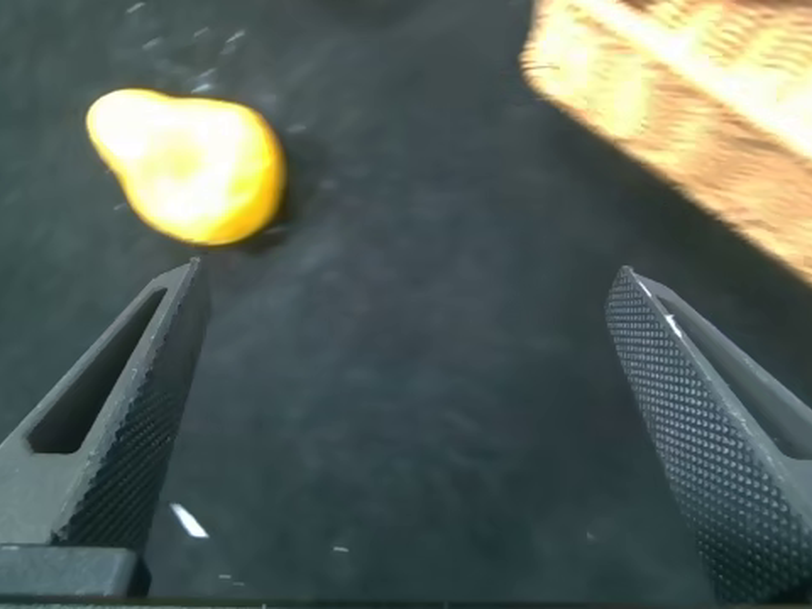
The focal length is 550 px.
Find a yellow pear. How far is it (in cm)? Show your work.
Pixel: (188, 149)
Opposite edges: (101, 157), (282, 182)
Apparent size = √((282 - 101)² + (182 - 157)²) = 183 px
Physical size ≈ 8.0 cm
Distance = focal length × physical size / apparent size = 550 × 8.0 / 183 = 24.0 cm
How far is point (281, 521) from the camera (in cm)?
25.4
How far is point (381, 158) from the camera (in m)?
0.28
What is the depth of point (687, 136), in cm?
21.8
